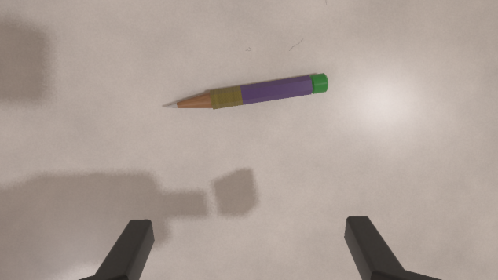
The depth at the pencil at 257,93 is seventeen centimetres.
From where the picture was taken, the spot at pixel 438,259 is about twenty centimetres away.
A straight line from the spot at pixel 135,96 to the pencil at 257,93 would be seven centimetres long.
The distance from the camera to the spot at pixel 489,79 is eighteen centimetres.
Relative to the camera, the spot at pixel 135,96 sits at a depth of eighteen centimetres.
The actual distance between the spot at pixel 163,38 and the spot at pixel 438,259 is close to twenty-one centimetres.
From where the picture was taken, the spot at pixel 63,26 is about seventeen centimetres away.
